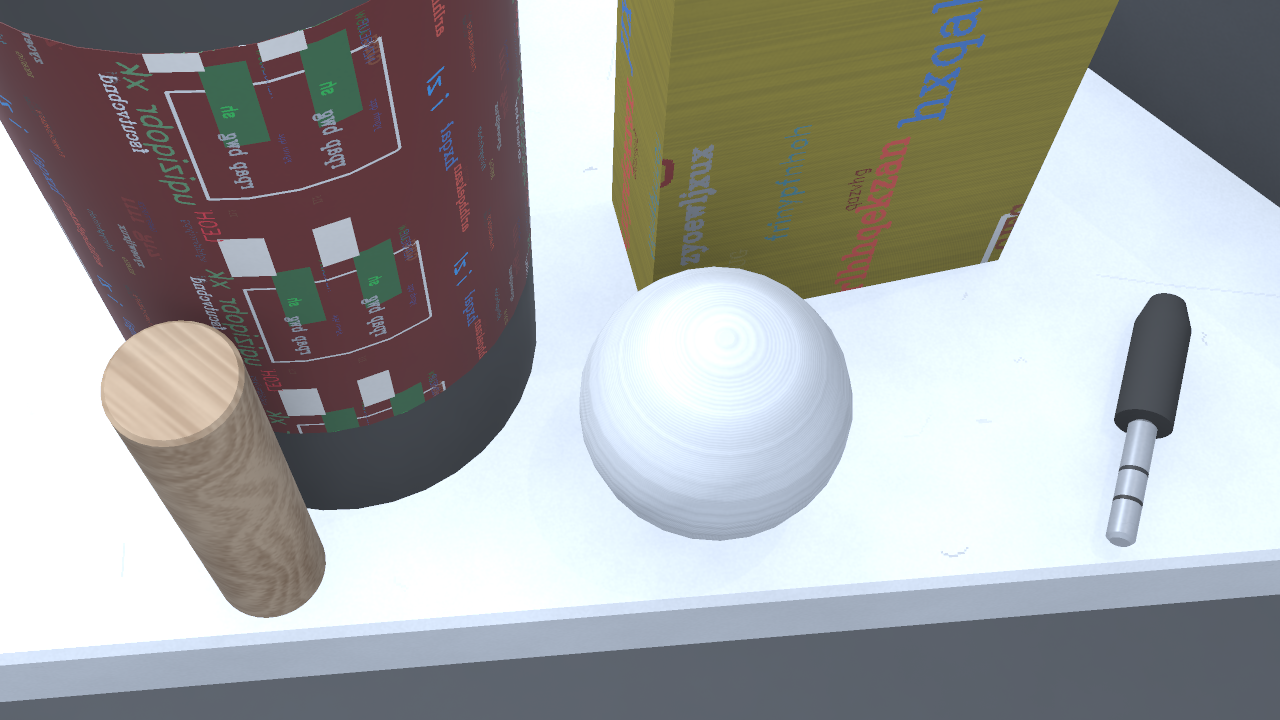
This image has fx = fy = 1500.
The ball at pixel (715, 403) or the plug at pixel (1147, 404), which one's closer? the ball
Which is nearer to us in this shot, the spot at (725, 586) or the cylinder at pixel (215, 463)? the cylinder at pixel (215, 463)
Given the spot at (103, 270) and the spot at (175, 196), return the one closer to the camera. the spot at (175, 196)
Depth to the spot at (1274, 335), please. A rough figure will do. 36 centimetres
In this picture, how far from the camera is the spot at (226, 625)? A rough figure will do. 32 centimetres
